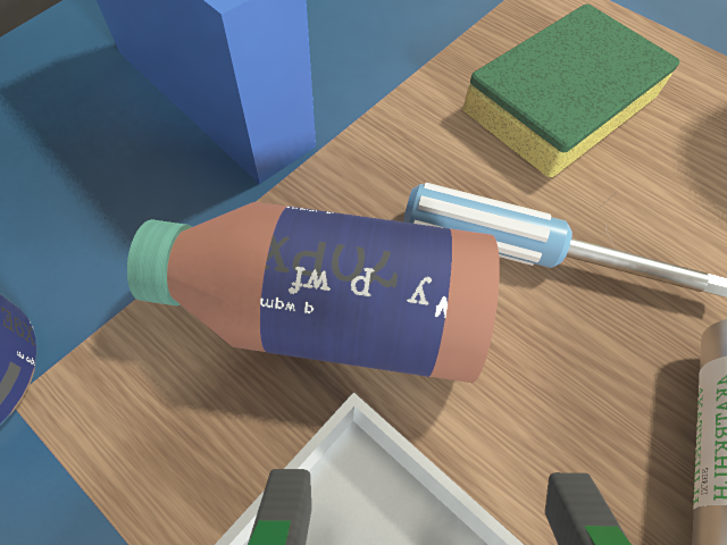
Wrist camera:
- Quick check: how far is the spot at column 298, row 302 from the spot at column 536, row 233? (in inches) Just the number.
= 4
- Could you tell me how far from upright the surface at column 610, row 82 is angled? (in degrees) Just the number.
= 90
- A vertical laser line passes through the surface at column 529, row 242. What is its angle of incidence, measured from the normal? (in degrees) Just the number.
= 53
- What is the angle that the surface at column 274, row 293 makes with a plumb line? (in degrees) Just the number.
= 53
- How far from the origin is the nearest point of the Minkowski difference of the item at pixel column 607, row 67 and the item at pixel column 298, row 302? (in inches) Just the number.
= 3
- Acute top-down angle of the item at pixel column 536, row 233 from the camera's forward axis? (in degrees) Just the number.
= 77
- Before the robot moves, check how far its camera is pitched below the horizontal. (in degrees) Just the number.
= 61
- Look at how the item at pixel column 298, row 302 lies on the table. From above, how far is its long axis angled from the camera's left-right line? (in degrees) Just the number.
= 8
